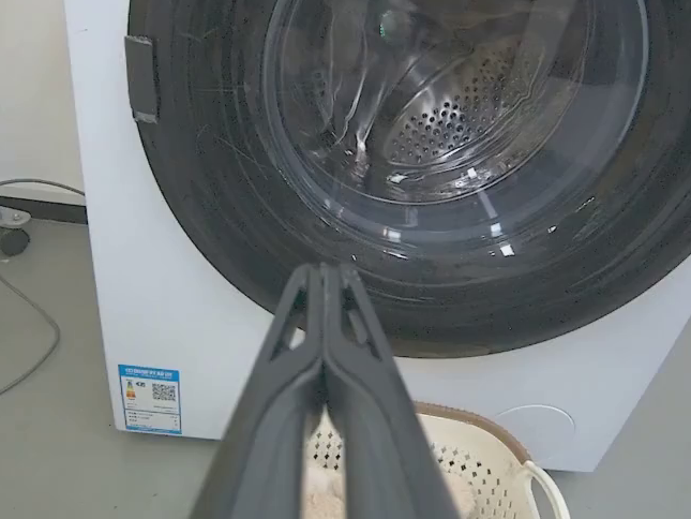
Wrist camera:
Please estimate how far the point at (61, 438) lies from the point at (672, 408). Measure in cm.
It's about 91.8 centimetres.

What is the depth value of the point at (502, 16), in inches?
17.1 inches from the camera.

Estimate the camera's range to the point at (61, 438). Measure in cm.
The point at (61, 438) sits about 67.1 centimetres away.

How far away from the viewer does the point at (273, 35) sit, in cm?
It's about 41.9 centimetres away.

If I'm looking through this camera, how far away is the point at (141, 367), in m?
The depth is 0.592 metres.

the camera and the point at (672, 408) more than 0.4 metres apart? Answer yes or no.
yes

